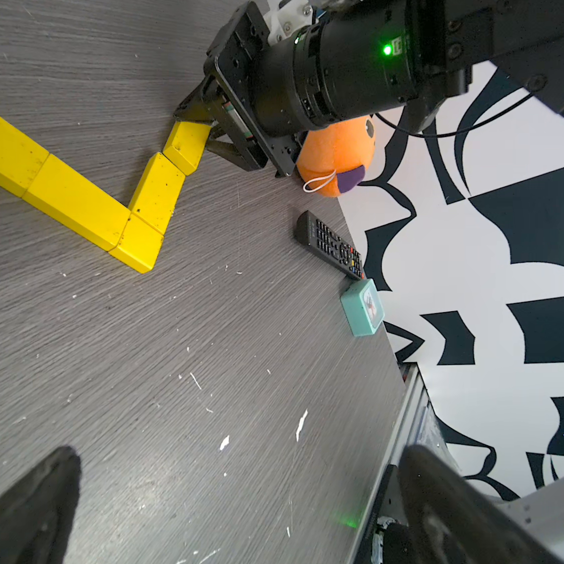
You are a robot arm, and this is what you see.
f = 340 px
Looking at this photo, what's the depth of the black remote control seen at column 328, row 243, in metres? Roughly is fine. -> Looks like 0.44 metres.
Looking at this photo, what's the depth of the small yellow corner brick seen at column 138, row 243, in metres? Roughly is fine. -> Looks like 0.24 metres.
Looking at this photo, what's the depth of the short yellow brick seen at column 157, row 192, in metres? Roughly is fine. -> Looks like 0.27 metres.
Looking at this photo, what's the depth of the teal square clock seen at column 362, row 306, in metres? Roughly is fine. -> Looks like 0.46 metres.
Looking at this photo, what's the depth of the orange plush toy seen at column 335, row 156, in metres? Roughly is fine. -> Looks like 0.38 metres.
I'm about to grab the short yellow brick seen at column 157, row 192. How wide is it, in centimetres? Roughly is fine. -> Close to 3 centimetres.
